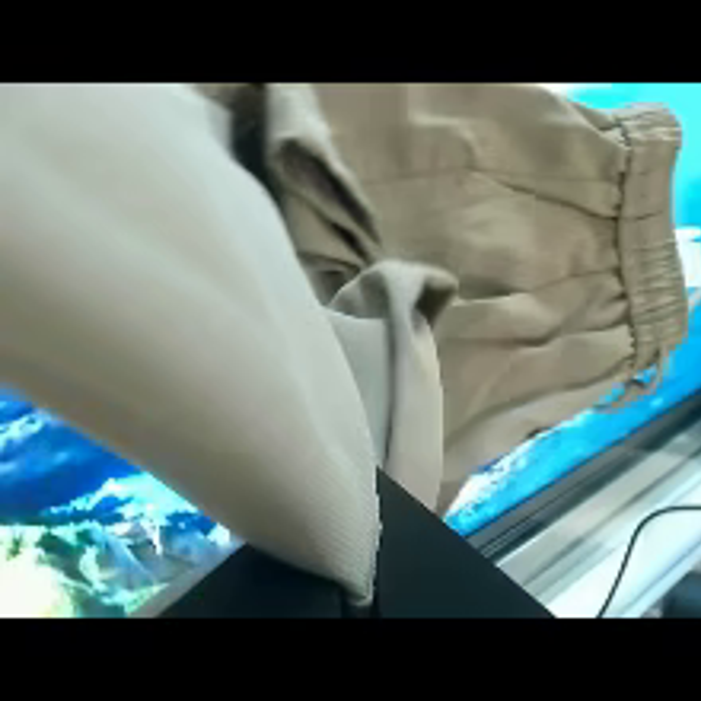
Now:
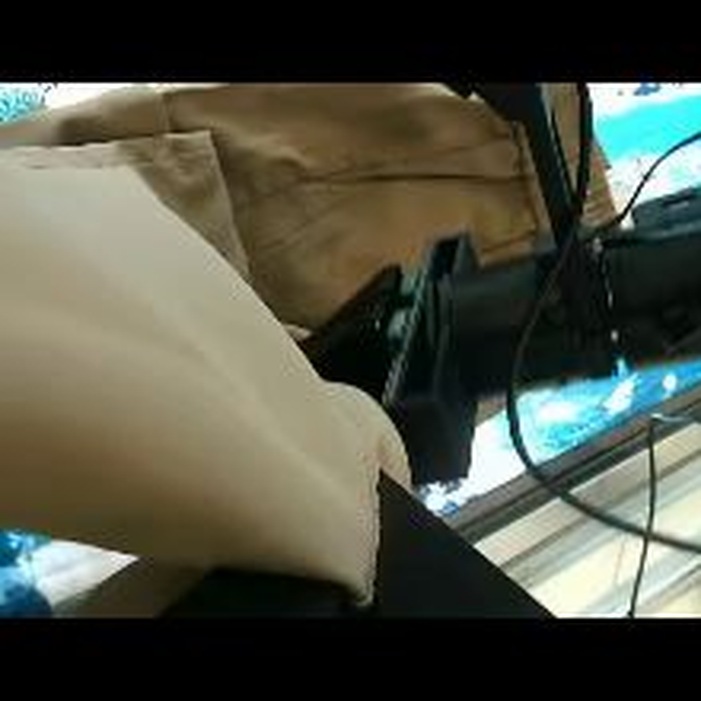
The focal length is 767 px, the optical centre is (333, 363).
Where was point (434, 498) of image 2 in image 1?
hidden
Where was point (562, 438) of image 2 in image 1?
[490, 508]
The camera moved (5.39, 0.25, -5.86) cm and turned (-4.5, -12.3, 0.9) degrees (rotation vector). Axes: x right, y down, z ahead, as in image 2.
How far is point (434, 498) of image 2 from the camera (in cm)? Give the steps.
Same point in image 1: hidden, so can't triangulate
Depth by eye ≈ 51.2 cm
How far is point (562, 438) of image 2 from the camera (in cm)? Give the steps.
Same point in image 1: (490, 508)
Lens distortion: small
Without the rotation = (490, 508) rotated by (4.5, 12.3, -0.9) degrees = (671, 450)
Parallax in x = 671 − 562 = 109 px
Pixels from centre = 671 − 333 = 338 px
Depth = (focal length × move right − pixels from centre × move ahead) ÷ parallax = (767 × 5.39 − 338 × (-5.86)) ÷ 109 = (4134.13 − (-1980.68)) ÷ 109 = 6114.81 ÷ 109 = 56.1 cm
